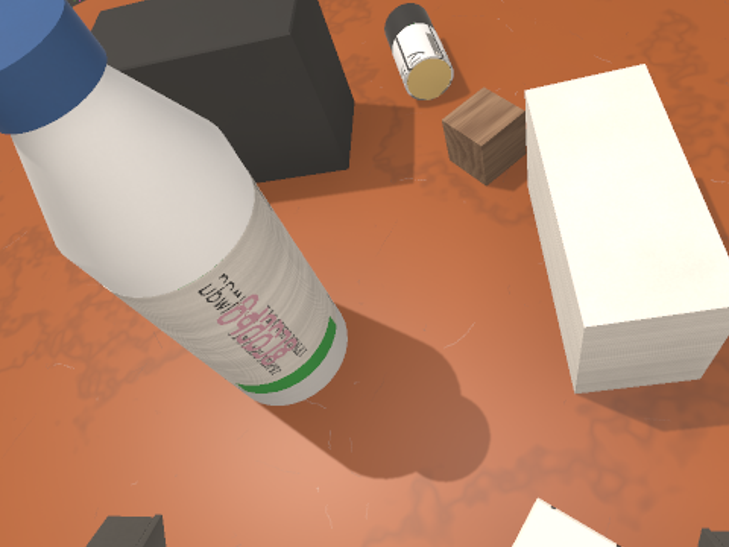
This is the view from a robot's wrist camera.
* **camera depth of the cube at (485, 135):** 24.0 cm
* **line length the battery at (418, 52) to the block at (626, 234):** 16.2 cm
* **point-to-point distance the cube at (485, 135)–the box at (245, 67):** 10.6 cm
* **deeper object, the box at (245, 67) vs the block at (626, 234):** The box
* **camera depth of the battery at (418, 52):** 28.2 cm
